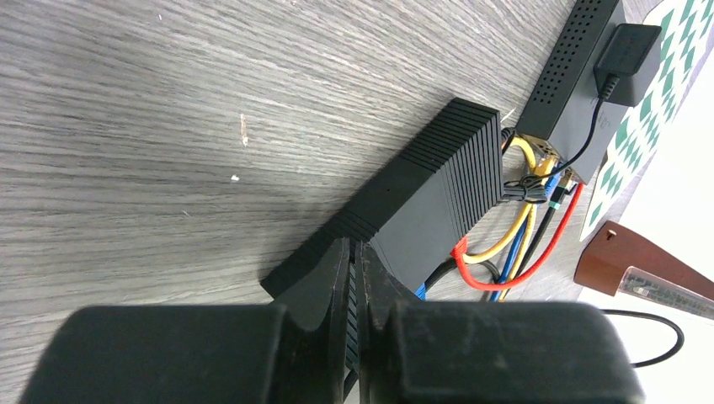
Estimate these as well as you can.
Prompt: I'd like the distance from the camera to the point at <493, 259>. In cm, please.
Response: The point at <493, 259> sits about 33.7 centimetres away.

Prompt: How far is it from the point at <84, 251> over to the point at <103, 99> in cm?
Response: 4.5 centimetres or so.

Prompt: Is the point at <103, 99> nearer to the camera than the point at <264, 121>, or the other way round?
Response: The point at <103, 99> is nearer the lens.

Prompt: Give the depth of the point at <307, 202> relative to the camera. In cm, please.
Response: 15.8 centimetres, roughly.

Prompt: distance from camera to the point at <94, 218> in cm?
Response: Approximately 10.6 centimetres.

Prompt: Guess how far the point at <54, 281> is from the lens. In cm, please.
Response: Around 10.5 centimetres.

